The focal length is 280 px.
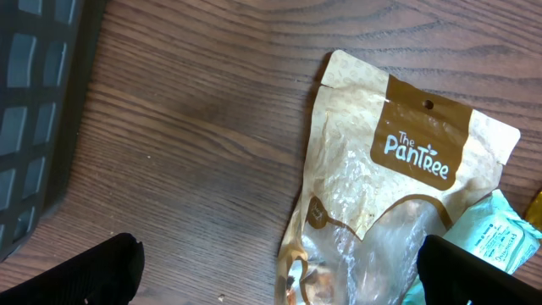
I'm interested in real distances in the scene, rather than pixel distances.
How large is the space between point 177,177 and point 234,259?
86mm

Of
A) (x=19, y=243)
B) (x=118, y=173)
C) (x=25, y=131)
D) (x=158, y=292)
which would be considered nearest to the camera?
(x=25, y=131)

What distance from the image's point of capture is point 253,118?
0.21 m

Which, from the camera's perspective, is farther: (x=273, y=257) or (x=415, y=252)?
(x=273, y=257)

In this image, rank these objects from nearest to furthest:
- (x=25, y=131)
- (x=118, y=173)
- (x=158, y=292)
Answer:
(x=25, y=131)
(x=118, y=173)
(x=158, y=292)

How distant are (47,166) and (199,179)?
10.0 centimetres

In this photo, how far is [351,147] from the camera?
175 mm

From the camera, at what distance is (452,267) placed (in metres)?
0.08

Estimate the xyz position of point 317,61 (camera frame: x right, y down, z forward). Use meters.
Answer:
(0.033, -0.067, 0.199)

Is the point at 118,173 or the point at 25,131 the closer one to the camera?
the point at 25,131

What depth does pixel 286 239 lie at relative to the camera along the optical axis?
227 mm

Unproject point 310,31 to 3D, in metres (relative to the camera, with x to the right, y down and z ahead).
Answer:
(0.027, -0.087, 0.195)

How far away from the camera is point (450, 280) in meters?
0.08

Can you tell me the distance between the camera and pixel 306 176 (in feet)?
0.63

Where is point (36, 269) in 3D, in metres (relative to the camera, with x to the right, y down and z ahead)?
(-0.217, 0.107, 0.252)

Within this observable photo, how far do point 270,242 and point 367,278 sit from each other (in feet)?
0.27

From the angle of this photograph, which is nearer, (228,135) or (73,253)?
(228,135)

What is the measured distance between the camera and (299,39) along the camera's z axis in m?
0.20

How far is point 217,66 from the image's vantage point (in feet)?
0.67

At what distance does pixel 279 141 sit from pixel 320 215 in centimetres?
6.5

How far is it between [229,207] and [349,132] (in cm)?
11.5

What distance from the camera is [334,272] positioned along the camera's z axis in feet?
0.62

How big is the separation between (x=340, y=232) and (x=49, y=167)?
19.8 cm
